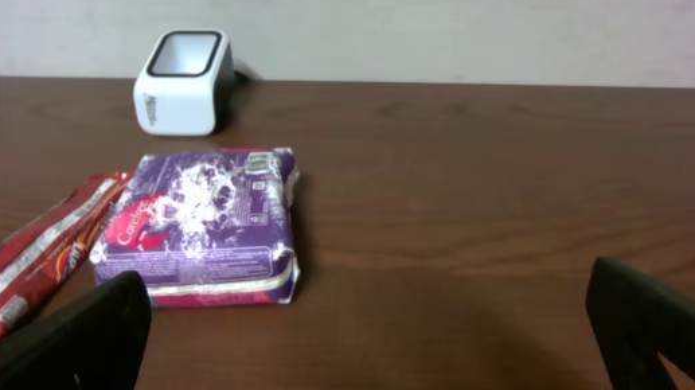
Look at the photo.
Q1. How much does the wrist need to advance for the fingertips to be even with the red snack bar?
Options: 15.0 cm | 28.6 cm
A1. 15.0 cm

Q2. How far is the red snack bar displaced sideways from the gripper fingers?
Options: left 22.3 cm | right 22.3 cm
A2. left 22.3 cm

